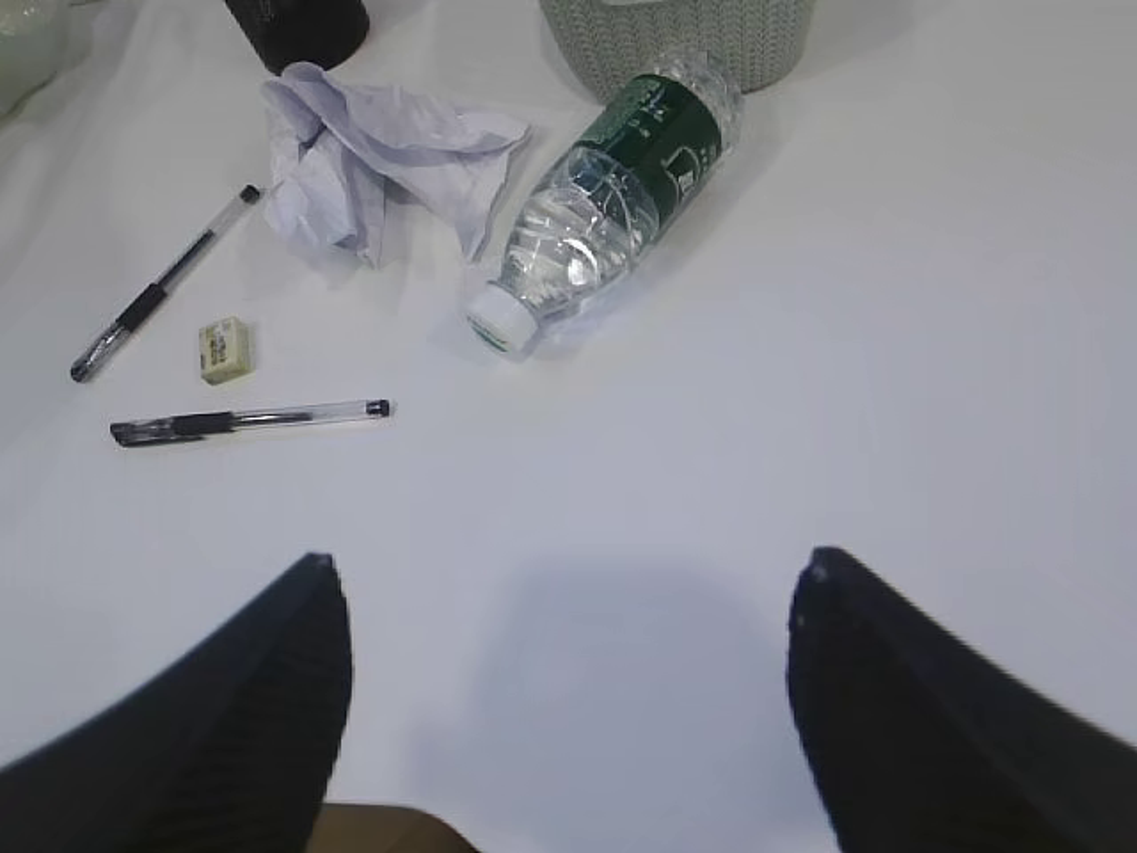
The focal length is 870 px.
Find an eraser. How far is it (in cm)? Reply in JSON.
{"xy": [221, 349], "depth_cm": 46.1}
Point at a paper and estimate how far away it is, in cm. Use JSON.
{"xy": [382, 160], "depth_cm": 46.3}
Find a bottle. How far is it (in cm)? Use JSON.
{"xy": [603, 205], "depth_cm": 40.0}
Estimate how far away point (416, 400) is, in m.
0.429
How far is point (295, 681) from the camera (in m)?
0.098
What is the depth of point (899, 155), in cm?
43.8
